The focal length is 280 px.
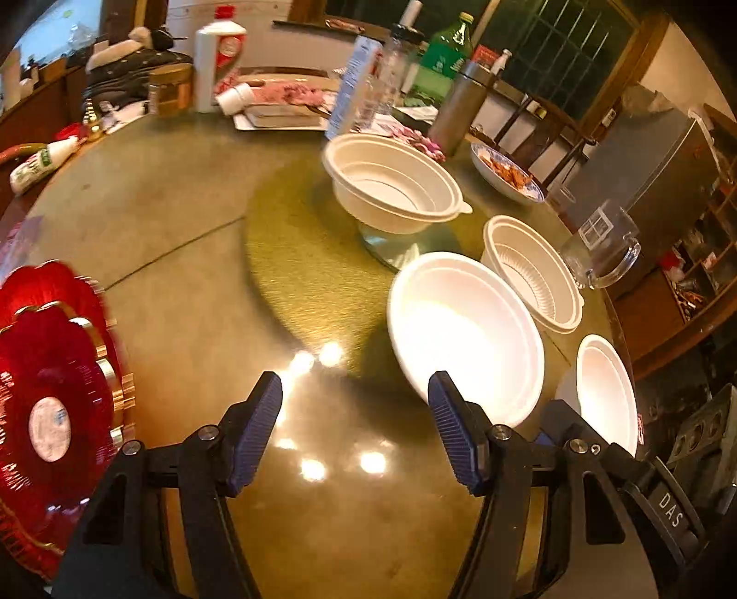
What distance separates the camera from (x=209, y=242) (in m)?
0.239

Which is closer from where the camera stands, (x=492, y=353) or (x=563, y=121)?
(x=492, y=353)

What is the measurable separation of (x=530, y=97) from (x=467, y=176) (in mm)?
1138

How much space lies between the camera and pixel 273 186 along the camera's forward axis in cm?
27.4

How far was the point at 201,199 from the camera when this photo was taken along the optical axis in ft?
0.861

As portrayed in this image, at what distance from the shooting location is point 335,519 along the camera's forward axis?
0.503 ft

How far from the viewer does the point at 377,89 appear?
13.85 inches

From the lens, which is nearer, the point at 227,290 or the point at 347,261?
the point at 227,290

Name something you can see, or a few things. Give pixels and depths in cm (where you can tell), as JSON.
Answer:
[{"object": "glass mug", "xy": [604, 249]}, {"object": "ribbed tub", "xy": [535, 272], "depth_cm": 30.4}, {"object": "smooth foam bowl", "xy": [465, 332], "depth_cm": 21.2}]

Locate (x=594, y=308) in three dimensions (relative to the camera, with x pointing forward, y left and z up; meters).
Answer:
(0.404, -0.464, -0.011)

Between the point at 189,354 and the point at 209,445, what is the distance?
0.467 ft

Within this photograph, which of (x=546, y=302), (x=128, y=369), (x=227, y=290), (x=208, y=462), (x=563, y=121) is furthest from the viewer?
(x=563, y=121)

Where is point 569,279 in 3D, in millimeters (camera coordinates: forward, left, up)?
(269, -256, 27)

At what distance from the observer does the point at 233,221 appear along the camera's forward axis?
25.9 cm

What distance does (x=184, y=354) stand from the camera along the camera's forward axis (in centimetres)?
18.3

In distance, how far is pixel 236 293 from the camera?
222mm

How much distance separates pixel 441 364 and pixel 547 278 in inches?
8.47

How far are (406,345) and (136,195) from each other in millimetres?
328
